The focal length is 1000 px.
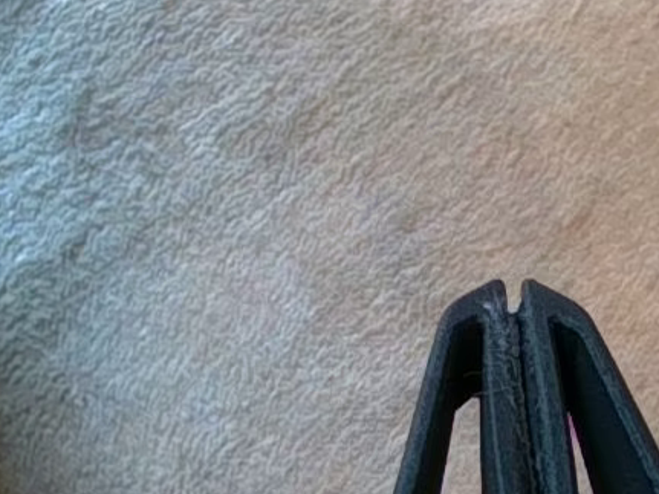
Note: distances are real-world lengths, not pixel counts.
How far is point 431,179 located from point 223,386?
0.192 m

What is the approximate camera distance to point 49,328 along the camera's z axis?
2.199ft

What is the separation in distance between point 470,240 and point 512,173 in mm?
53

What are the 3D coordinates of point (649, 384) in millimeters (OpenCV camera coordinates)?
(208, 89, 629)

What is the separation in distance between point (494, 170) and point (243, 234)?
0.557ft

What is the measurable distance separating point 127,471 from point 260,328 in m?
0.127

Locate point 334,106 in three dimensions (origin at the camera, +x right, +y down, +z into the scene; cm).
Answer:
(0.5, -9.1, 67.7)

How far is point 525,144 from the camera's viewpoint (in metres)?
0.663

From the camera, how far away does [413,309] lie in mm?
651

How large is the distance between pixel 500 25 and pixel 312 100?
0.134 m

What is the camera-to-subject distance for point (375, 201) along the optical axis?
2.181 ft

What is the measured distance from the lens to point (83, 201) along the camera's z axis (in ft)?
2.235

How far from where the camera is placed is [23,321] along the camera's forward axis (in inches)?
26.47

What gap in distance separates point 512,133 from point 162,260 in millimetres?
245

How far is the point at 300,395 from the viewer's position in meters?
0.649

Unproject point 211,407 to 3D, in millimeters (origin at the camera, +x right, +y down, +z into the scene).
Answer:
(-76, 106, 652)

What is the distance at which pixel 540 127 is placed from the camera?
0.664 m

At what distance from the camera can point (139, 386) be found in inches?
25.94
